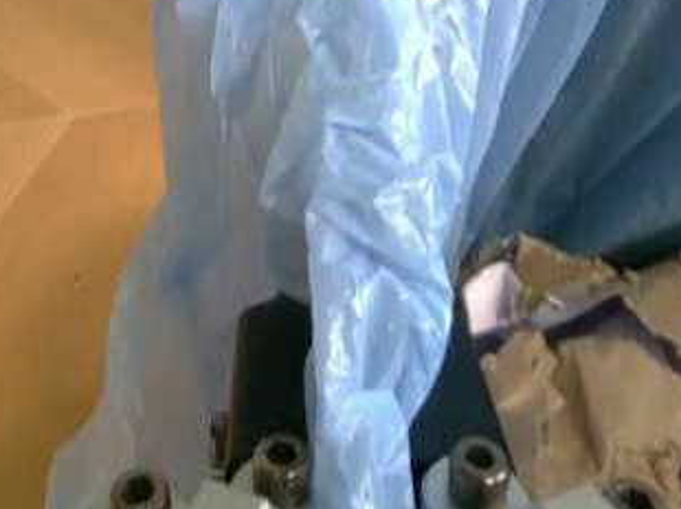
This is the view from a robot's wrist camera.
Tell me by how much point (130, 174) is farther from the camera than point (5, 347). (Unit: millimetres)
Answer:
~74 mm.
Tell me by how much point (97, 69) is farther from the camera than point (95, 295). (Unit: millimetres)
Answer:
~77 mm.
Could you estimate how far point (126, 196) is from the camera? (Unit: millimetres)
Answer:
~478 mm.
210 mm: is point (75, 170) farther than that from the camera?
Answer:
Yes.
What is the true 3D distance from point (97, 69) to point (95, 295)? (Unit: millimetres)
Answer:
~148 mm.
